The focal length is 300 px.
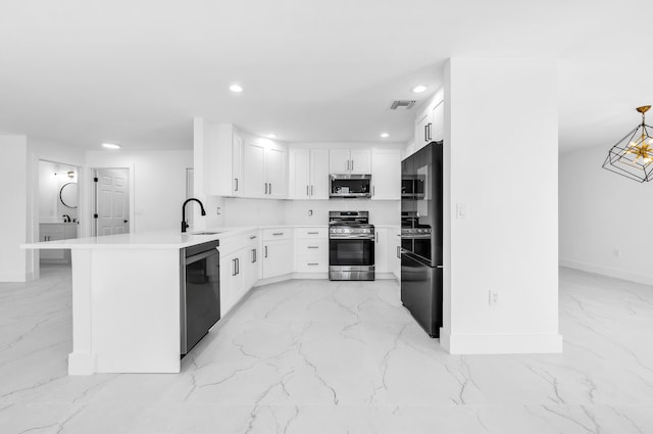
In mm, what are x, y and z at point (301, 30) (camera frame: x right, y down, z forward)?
(-155, -1159, 1892)

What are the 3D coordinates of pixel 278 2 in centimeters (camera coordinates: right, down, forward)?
(-26, -116, 165)

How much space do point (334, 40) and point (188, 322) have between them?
6.98 feet

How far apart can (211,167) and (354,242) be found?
2230 millimetres

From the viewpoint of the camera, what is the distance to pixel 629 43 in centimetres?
203

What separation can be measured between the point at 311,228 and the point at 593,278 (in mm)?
4471

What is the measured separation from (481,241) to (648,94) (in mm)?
2453

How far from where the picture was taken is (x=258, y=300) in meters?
3.62

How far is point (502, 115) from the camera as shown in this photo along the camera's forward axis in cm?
226

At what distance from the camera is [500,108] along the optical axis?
2.26 metres

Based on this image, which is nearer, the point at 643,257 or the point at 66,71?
the point at 66,71

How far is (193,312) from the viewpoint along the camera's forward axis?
217 centimetres

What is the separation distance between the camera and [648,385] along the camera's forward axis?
182 cm

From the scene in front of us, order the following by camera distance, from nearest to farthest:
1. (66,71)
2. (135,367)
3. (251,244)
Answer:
(135,367)
(66,71)
(251,244)

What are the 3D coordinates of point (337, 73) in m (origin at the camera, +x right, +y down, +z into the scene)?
(0.09, -1.16, 2.45)

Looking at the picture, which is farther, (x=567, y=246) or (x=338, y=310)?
(x=567, y=246)

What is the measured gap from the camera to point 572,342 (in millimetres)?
2408

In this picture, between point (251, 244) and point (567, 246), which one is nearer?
point (251, 244)

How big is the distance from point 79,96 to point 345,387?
3.53 m

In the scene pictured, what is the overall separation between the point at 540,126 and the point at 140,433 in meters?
3.11

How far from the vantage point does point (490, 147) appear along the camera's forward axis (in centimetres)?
226

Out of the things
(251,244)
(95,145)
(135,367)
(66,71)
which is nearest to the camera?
(135,367)

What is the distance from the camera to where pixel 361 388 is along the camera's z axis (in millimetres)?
1798
